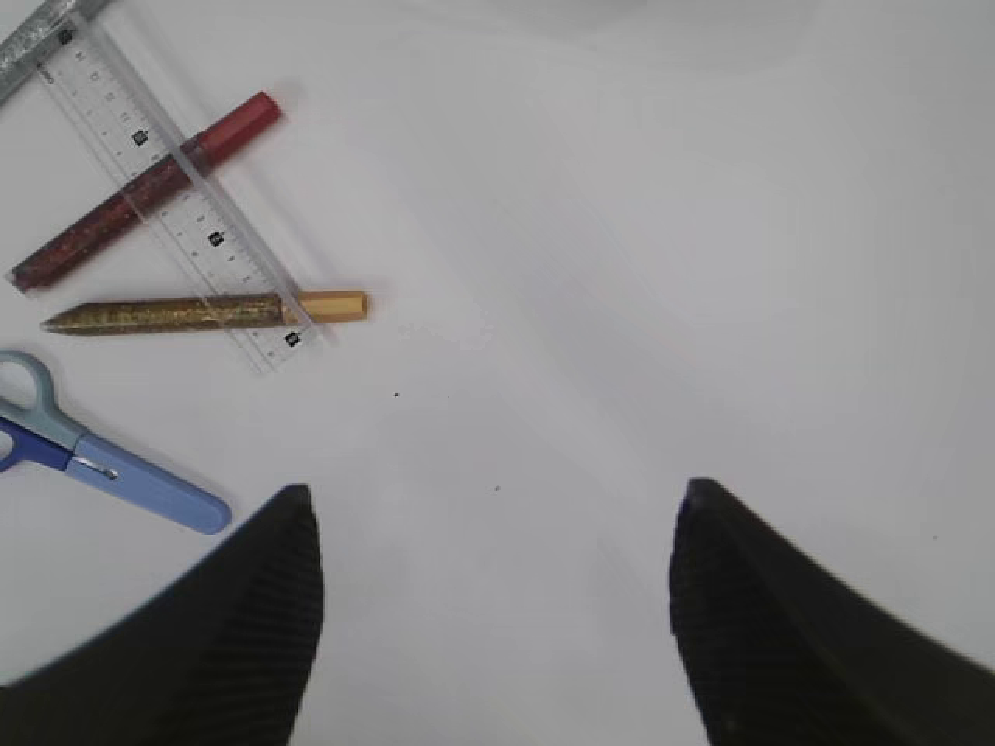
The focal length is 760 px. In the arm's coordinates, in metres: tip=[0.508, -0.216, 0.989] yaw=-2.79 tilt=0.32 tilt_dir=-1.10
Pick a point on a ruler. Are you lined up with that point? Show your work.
Ruler: at (173, 204)
Spot straight below the gripper: (502, 352)
Gap right in the picture ≈ -0.135 m
Gap up in the picture ≈ 0.061 m
Picture right, in the arm's axes = (cos(yaw), sin(yaw)) = (cos(-2.79), sin(-2.79)) = (-0.939, -0.344)
Picture up, in the arm's axes = (-sin(yaw), cos(yaw)) = (0.344, -0.939)
Move = gap right * picture right + gap up * picture up = -0.135 * (-0.939, -0.344) + 0.061 * (0.344, -0.939) = (0.148, -0.011) m
Goal = tip + move = (0.508, -0.216) + (0.148, -0.011) = (0.656, -0.227) m
Length of the move = sqrt(0.148^2 + (-0.011)^2) = 0.148 m
Lined up (within 0.02 m)? 0.148 >= 0.02, so no
